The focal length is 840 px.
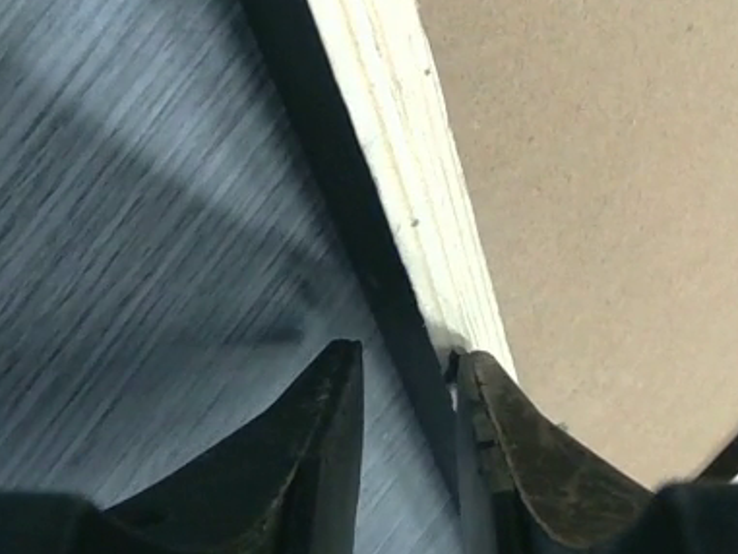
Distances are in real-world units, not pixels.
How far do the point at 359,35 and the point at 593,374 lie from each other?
4.97 inches

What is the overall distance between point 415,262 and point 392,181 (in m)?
0.02

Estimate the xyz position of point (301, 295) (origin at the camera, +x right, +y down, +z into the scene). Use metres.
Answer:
(-0.011, 0.003, 0.146)

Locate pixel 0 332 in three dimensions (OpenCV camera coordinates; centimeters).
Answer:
(-4.9, 0.7, 11.6)

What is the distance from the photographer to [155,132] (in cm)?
11.5

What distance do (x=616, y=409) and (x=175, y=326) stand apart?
13.2cm

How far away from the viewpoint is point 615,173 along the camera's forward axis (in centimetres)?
16.9

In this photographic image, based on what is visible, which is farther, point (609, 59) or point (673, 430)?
point (673, 430)

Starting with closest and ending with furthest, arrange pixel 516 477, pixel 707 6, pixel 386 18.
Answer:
pixel 516 477 → pixel 386 18 → pixel 707 6

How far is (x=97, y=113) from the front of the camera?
0.11 m

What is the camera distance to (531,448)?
93mm

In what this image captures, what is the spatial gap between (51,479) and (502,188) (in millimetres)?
89

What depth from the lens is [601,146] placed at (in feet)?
0.53

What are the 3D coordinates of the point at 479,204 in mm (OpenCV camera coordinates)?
(20, -13, 148)

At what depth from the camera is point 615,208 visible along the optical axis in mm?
175

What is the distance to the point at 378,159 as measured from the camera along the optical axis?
0.377ft

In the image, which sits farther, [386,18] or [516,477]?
[386,18]

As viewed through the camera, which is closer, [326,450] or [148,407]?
[326,450]

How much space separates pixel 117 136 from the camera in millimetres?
112

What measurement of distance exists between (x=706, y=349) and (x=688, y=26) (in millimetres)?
111

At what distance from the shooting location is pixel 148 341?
0.13m

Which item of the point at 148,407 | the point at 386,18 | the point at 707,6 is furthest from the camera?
the point at 707,6

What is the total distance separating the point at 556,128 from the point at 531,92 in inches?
0.45
